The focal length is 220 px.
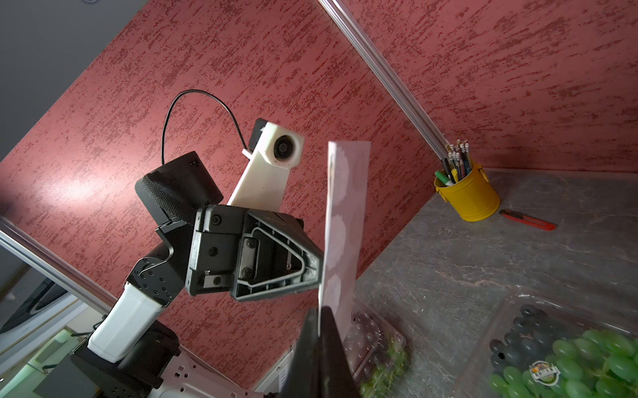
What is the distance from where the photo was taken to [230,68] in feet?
2.069

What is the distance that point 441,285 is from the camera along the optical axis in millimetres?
501

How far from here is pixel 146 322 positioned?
28.7 centimetres

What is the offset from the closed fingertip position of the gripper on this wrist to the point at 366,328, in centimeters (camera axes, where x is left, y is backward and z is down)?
(-10.8, -37.5, 21.1)

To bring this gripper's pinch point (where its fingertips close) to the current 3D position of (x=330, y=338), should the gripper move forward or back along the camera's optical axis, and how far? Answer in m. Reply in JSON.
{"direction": "back", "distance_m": 0.019}

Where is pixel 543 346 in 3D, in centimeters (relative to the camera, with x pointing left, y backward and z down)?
(-27.5, -26.9, 17.0)

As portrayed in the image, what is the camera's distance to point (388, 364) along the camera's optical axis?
0.421 meters

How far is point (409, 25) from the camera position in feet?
1.684

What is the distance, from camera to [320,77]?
67.0 centimetres

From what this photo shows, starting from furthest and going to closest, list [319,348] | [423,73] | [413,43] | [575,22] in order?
[423,73] → [413,43] → [575,22] → [319,348]

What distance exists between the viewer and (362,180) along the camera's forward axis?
0.318ft

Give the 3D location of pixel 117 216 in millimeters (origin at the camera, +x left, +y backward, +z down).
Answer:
(561, -635, 57)

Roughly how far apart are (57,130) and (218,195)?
68.0cm

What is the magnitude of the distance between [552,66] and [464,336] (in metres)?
0.451

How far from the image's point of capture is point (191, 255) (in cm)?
17.8

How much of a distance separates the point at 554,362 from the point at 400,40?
2.052ft

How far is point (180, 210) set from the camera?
227 millimetres

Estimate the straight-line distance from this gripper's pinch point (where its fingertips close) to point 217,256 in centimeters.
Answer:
11.5

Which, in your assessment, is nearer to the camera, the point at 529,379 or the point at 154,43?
the point at 529,379

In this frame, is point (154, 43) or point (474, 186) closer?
point (474, 186)

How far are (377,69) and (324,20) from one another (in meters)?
0.201

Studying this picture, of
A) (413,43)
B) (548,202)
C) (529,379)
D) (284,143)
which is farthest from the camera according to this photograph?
(413,43)

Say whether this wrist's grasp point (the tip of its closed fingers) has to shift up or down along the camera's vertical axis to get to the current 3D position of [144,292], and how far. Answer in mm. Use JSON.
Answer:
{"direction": "down", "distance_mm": 56}

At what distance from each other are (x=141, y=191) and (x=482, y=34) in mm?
584

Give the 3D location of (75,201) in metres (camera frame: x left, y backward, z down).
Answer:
(0.658, -0.614, 0.018)

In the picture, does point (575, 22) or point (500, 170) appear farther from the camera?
point (500, 170)

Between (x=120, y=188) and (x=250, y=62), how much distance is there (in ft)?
1.615
